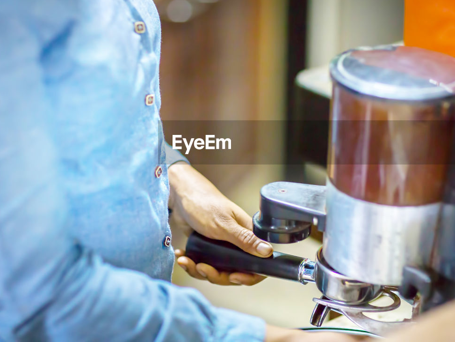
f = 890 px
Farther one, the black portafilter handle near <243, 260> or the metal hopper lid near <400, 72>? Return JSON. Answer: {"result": "black portafilter handle"}
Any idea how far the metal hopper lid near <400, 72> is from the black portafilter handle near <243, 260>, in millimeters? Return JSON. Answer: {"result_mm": 353}
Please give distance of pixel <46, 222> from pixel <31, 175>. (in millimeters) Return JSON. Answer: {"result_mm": 45}
